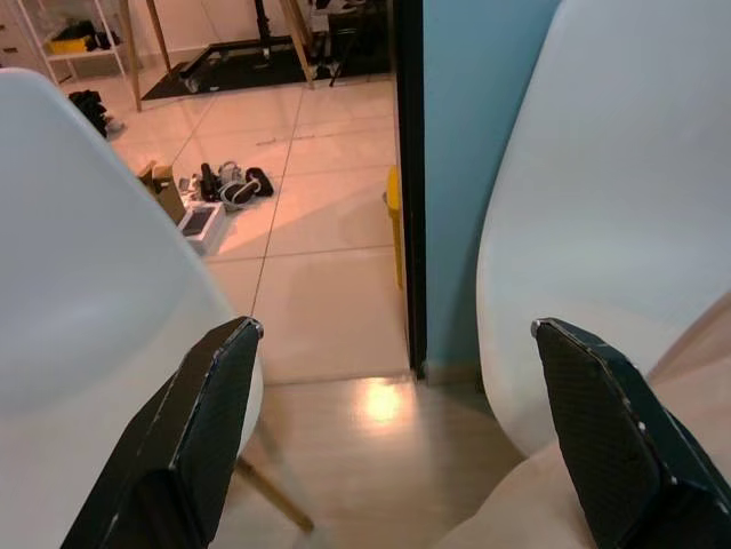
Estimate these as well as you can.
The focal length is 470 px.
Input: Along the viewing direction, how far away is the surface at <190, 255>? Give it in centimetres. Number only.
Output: 73.3
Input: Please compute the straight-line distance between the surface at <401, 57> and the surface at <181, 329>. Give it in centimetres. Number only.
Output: 50.2
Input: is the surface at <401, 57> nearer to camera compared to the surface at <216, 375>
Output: No
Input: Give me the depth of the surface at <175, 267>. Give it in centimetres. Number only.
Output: 72.8
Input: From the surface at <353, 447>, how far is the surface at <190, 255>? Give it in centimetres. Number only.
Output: 49.8
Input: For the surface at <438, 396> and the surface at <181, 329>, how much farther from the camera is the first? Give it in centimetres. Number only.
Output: 30.7
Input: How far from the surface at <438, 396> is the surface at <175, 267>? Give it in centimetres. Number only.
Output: 60.0
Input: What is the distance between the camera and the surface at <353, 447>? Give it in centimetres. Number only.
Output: 93.5
